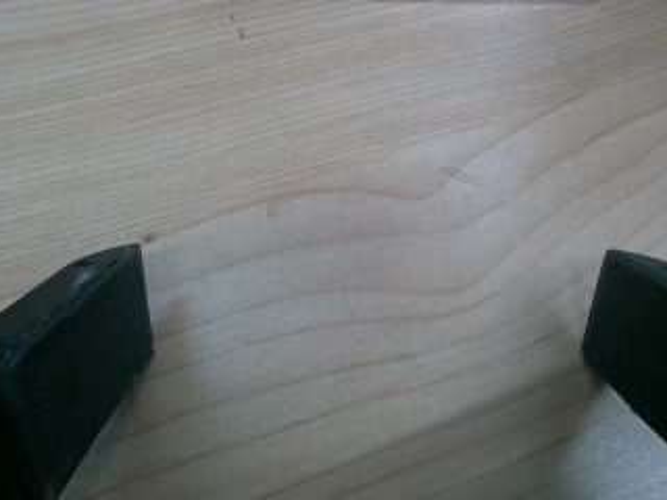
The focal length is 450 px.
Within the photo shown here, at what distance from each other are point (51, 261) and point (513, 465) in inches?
4.36

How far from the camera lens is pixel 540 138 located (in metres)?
0.122

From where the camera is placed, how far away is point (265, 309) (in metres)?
0.101

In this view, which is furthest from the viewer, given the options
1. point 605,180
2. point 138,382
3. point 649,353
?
point 605,180

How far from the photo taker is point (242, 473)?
8.7 centimetres

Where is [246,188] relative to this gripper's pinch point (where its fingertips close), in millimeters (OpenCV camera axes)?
(-29, -23, 0)

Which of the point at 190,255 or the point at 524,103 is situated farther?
the point at 524,103

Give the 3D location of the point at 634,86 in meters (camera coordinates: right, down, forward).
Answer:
(0.086, -0.047, 0.130)

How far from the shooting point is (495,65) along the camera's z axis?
13.2cm

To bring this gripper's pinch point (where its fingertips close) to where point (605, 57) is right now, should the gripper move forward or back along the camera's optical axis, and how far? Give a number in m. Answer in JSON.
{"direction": "forward", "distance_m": 0.021}

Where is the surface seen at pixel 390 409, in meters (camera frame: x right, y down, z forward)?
(0.012, 0.033, 0.093)

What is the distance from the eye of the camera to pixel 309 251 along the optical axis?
107mm

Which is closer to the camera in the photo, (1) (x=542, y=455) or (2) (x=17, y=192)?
(1) (x=542, y=455)

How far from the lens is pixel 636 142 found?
0.122 m

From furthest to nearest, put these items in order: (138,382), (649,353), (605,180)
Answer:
(605,180) > (138,382) > (649,353)

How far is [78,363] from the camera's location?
66 millimetres

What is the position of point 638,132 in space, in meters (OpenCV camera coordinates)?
(0.083, -0.032, 0.124)

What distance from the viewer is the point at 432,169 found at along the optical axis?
4.62 inches

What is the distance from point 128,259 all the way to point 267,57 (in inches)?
3.21

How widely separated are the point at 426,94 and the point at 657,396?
90 mm

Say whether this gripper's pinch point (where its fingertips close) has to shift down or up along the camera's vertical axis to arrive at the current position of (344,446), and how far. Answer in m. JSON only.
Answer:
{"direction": "down", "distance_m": 0.031}

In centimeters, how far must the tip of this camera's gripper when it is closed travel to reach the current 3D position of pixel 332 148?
3.6

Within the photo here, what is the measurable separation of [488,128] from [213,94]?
0.077 m

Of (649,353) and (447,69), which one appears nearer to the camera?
(649,353)

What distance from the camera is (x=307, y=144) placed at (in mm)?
120

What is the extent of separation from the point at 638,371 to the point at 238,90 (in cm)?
11.4

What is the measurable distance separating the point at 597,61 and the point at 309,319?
11.4cm
